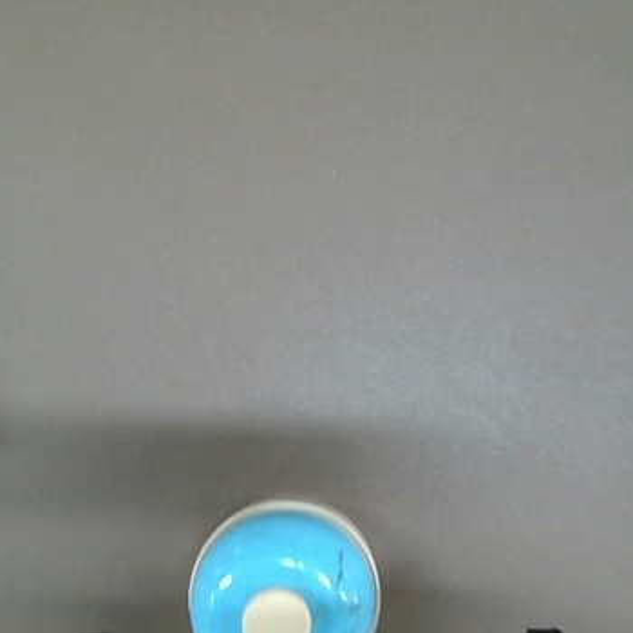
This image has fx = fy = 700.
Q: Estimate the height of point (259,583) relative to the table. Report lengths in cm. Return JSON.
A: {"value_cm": 3.1}
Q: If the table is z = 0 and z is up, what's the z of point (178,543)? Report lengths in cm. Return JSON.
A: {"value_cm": 0.0}
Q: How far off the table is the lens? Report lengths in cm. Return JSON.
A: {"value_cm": 24.6}
